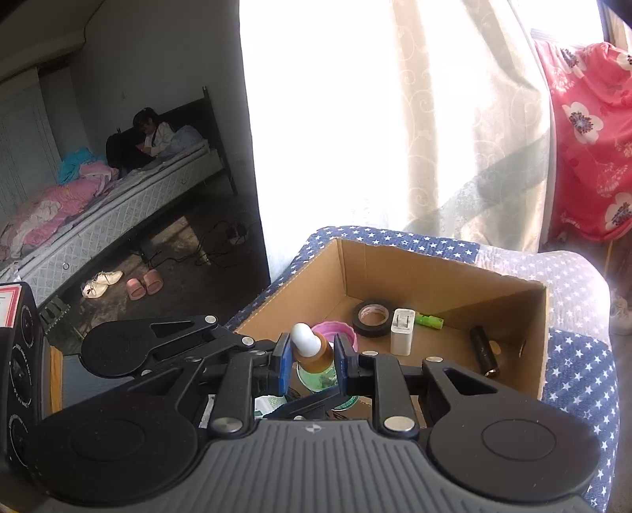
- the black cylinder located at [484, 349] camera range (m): 0.326
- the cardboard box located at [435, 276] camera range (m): 0.368
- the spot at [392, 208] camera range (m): 0.903
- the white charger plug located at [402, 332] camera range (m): 0.349
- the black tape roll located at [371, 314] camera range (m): 0.443
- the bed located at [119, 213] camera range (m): 1.536
